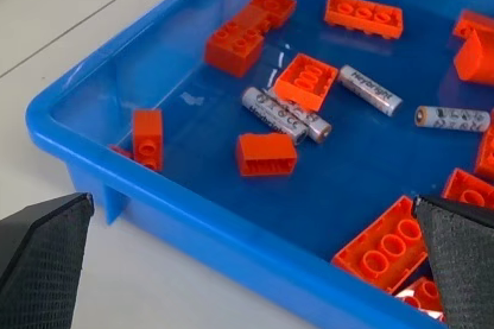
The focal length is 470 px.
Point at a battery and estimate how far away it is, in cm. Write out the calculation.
Position in the image: (352, 80)
Edges: (341, 71), (396, 108)
Span in pixels = √((396 - 341)² + (108 - 71)²) = 66 px
Actual span ≈ 4.4 cm
Depth = focal length × actual span / span in pixels = 470 × 4.4 / 66 = 31.3 cm
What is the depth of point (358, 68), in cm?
33.1
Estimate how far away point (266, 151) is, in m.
0.253
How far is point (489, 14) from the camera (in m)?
0.379
